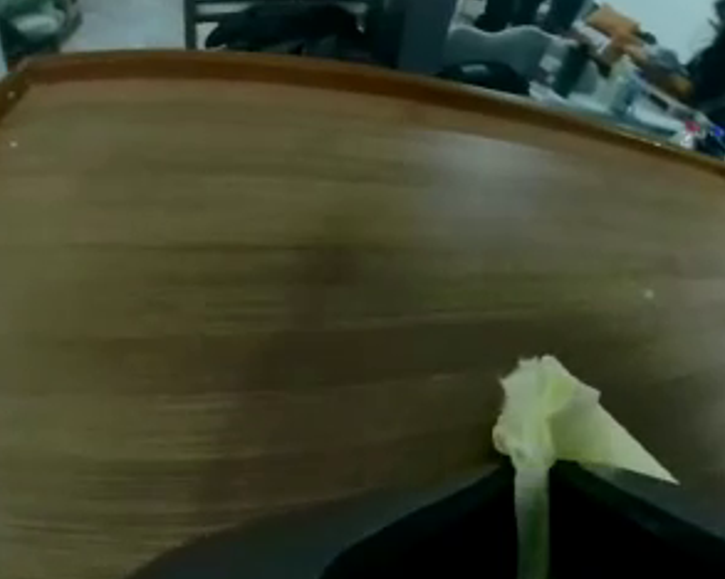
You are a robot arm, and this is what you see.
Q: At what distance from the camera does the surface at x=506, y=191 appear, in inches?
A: Depth: 7.8 in.
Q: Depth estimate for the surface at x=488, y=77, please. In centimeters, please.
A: 88.7 cm.
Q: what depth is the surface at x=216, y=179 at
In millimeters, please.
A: Close to 181 mm.
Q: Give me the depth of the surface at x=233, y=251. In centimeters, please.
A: 16.0 cm, roughly.
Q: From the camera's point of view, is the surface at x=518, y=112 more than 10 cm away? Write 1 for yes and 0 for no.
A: 1
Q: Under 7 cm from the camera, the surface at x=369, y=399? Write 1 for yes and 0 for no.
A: 0
